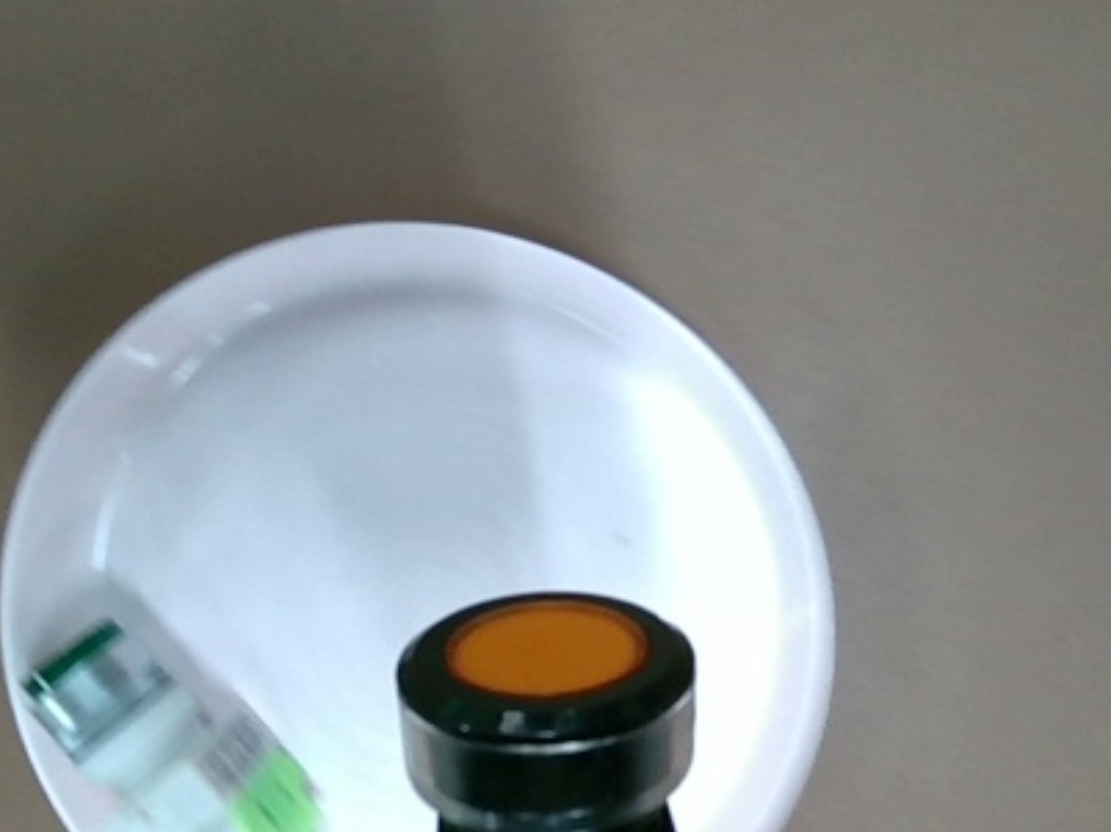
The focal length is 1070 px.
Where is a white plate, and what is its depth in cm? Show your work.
Pixel: (363, 432)
Edge pixels: (1, 636), (813, 514)
Size in the image = √((813 − 1)² + (636 − 514)²) = 821 px
True size ≈ 18.1 cm
Depth = focal length × true size / size in the image = 1070 × 18.1 / 821 = 23.6 cm
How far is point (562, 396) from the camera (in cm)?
24.6
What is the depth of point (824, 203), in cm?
24.5
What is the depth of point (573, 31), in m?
0.236
